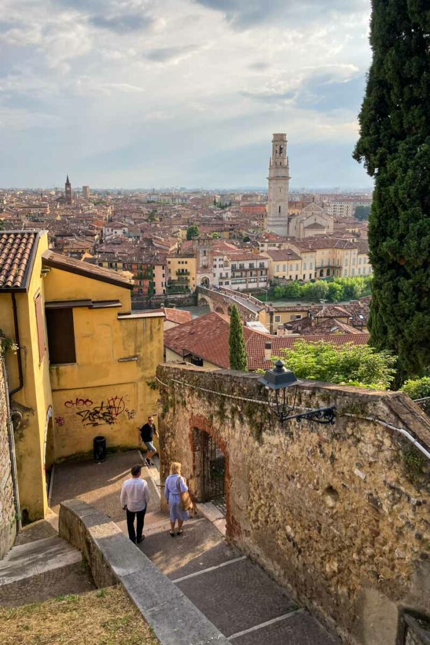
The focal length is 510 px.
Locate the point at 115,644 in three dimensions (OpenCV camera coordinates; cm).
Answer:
(-86, 279, 445)

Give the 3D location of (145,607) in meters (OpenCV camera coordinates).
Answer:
(-0.67, 2.75, 4.96)

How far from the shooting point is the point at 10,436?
380 inches

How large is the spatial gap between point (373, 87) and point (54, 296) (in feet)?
34.6

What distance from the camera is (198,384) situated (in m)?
8.50

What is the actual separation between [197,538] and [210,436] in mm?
1683

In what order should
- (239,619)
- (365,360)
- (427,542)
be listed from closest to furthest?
(427,542)
(239,619)
(365,360)

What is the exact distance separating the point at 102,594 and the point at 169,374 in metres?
4.51

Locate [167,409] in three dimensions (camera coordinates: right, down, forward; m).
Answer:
(-0.90, 1.65, 9.80)

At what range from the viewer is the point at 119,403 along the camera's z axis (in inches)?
548

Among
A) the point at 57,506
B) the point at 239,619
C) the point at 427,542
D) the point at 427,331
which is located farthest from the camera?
the point at 427,331

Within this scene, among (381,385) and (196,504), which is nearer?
(381,385)

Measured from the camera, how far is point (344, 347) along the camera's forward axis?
10242 millimetres

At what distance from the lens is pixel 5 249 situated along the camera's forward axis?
11008 mm

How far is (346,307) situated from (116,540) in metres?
47.9

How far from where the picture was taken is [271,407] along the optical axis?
670 cm

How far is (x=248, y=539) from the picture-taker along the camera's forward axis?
25.2 feet

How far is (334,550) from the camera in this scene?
591 cm

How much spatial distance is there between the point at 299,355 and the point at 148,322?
208 inches

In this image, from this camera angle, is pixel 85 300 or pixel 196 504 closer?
pixel 196 504

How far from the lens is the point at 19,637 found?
4719 mm

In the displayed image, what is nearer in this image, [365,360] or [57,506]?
[365,360]

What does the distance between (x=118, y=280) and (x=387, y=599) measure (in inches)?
396
